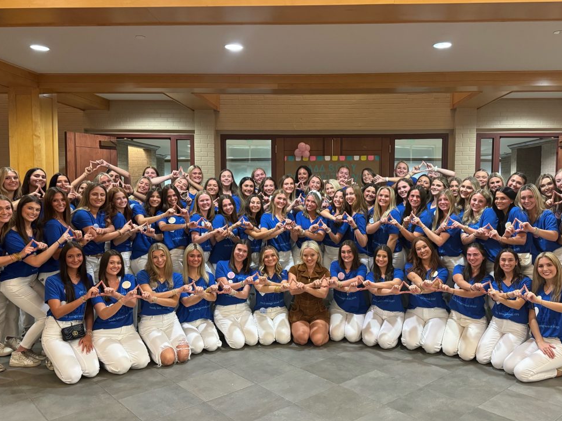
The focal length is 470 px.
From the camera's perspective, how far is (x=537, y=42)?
4.57 metres

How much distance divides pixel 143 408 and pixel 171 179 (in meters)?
3.60

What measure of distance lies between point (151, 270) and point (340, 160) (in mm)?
5320

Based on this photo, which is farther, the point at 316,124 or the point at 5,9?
the point at 316,124

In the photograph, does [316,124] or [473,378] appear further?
[316,124]

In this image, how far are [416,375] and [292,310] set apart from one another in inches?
59.5

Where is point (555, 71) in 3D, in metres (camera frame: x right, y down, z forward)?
(3.38, -1.71, 5.68)

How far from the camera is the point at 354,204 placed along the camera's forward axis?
5270mm

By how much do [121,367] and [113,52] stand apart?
3236mm

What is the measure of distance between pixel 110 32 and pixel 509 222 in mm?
4202

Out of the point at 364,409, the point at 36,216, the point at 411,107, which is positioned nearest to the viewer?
the point at 364,409

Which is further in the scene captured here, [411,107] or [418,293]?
[411,107]

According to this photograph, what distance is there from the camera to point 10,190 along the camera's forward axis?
4.76m

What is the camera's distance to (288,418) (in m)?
3.32

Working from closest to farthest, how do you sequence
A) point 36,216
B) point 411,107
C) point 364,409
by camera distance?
point 364,409 < point 36,216 < point 411,107

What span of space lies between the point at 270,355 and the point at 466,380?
179cm

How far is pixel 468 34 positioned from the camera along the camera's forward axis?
436cm

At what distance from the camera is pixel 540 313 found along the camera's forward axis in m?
4.02

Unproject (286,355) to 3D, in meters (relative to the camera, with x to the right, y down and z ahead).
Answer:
(0.06, 1.39, 4.55)

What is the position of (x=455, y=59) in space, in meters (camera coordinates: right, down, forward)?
(1.96, -1.69, 5.24)

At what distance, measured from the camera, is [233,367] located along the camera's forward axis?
4.28m

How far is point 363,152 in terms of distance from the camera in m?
9.03

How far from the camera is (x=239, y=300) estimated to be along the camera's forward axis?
196 inches
